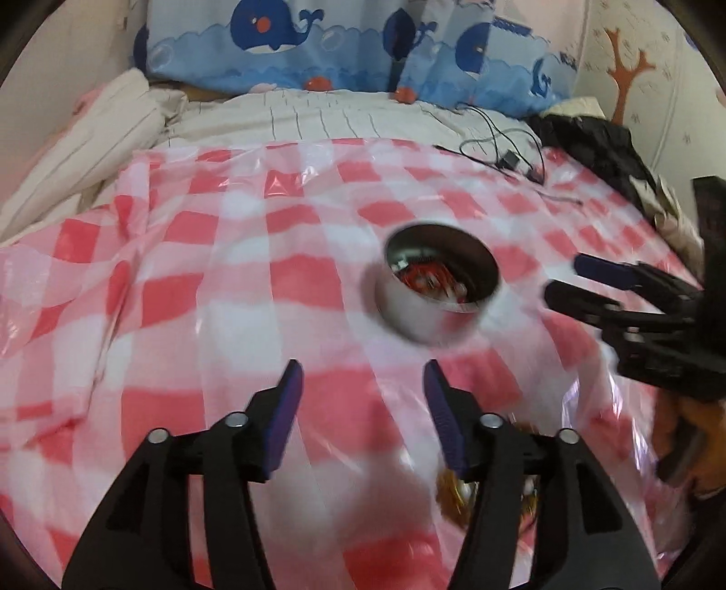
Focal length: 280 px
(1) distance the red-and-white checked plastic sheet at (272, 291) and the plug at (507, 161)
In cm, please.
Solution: That's roughly 64.7 centimetres.
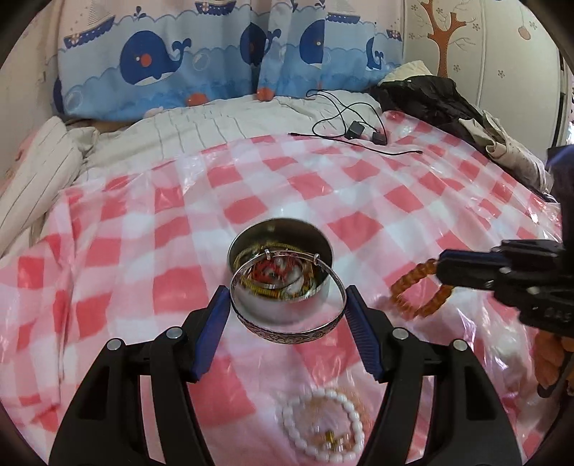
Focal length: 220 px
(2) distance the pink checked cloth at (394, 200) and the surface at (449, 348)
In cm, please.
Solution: That's roughly 28.1 centimetres.
